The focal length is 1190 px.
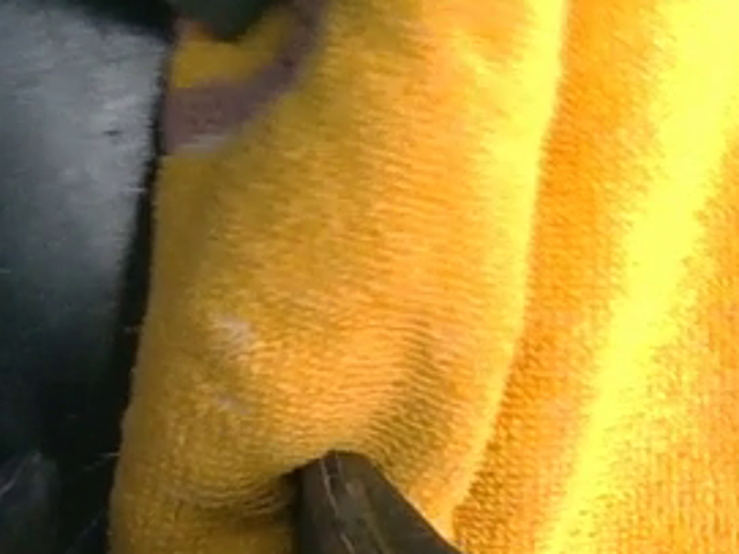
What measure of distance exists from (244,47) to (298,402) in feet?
0.137

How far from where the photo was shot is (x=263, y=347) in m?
0.127

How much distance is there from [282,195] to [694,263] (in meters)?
0.059

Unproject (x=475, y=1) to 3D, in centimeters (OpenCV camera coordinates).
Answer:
(1.1, -2.8, 12.6)

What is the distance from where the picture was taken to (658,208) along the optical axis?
0.152 m

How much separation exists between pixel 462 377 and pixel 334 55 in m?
0.038

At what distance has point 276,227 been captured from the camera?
12.7 cm

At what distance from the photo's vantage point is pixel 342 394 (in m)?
0.130

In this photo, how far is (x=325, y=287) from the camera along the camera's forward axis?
0.127 metres

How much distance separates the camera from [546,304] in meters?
0.148

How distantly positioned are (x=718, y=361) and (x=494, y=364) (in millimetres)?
37

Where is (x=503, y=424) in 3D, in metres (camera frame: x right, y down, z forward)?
(0.016, 0.018, 0.148)

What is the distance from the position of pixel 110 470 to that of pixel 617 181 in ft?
0.242

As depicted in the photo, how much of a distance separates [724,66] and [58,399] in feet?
0.307

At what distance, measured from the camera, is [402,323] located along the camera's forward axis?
130 mm

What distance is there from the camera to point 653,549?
0.159 meters

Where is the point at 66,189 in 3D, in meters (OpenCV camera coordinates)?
(-0.038, -0.011, 0.147)

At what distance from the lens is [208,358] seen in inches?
5.01
